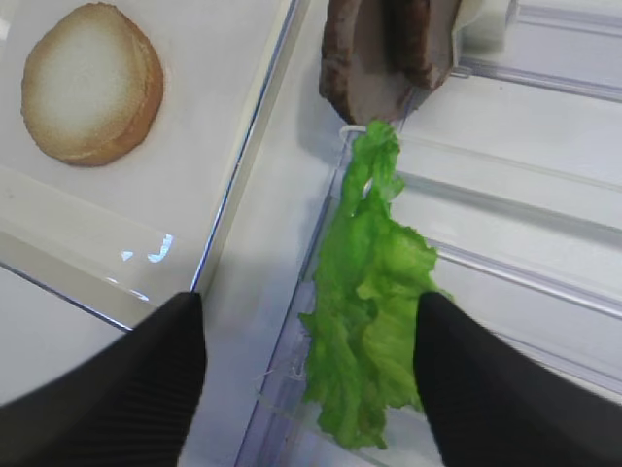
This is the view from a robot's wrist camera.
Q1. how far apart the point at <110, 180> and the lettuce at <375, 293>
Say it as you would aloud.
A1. twenty-one centimetres

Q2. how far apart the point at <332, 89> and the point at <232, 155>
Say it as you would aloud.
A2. eleven centimetres

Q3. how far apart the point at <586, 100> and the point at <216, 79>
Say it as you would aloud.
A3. nineteen centimetres

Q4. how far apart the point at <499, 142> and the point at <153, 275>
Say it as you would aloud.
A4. nineteen centimetres

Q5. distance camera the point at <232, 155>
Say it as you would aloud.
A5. twenty-six centimetres

